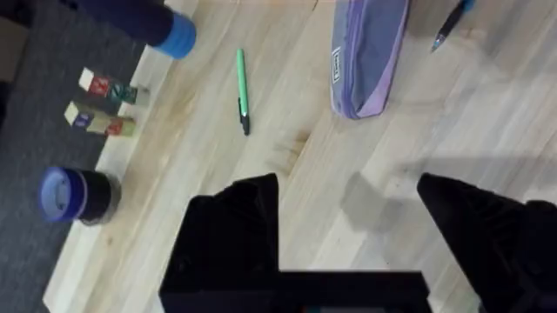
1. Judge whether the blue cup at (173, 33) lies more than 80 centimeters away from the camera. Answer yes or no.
No.
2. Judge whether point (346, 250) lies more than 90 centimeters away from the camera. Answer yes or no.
No.
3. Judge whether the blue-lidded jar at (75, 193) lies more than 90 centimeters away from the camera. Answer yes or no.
No.
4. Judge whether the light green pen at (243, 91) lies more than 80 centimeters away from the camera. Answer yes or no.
No.
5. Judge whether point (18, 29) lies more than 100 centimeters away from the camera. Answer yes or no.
Yes.
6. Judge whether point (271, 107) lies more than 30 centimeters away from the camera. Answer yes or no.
Yes.
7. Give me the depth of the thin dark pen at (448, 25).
Approx. 38.7 centimeters.
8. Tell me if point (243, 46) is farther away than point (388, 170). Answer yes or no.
Yes.
